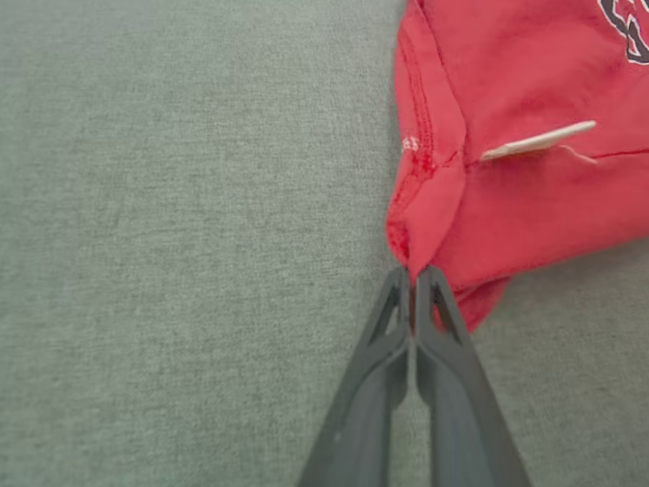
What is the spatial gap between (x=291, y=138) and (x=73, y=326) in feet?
0.341

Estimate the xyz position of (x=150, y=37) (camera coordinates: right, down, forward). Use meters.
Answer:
(-0.088, -0.106, 0.243)

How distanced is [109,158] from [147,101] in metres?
0.038

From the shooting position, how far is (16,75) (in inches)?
8.62

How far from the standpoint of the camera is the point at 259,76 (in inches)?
8.55

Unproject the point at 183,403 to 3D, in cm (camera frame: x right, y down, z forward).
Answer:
(-4.0, 4.6, 12.8)

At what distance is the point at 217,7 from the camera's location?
0.273 metres

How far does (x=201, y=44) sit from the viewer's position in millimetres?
238

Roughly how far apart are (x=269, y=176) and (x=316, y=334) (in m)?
0.069

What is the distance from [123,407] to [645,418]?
0.533 feet

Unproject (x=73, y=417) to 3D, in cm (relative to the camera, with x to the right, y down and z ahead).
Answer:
(-6.9, 4.9, 12.7)

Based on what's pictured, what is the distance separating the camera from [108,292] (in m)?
0.147

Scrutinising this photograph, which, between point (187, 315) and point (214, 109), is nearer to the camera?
point (187, 315)

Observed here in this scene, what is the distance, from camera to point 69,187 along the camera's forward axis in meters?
0.173

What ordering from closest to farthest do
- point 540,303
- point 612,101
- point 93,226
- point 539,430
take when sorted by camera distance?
point 539,430 → point 540,303 → point 93,226 → point 612,101

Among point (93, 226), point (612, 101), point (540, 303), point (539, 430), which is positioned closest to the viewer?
point (539, 430)

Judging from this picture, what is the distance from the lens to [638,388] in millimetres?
125

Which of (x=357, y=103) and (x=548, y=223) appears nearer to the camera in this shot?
(x=548, y=223)

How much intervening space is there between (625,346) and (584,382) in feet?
0.075

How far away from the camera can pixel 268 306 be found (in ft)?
0.468

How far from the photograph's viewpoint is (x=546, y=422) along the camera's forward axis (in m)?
0.120

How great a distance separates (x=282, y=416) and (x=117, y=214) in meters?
0.094

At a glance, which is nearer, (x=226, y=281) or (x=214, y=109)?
(x=226, y=281)
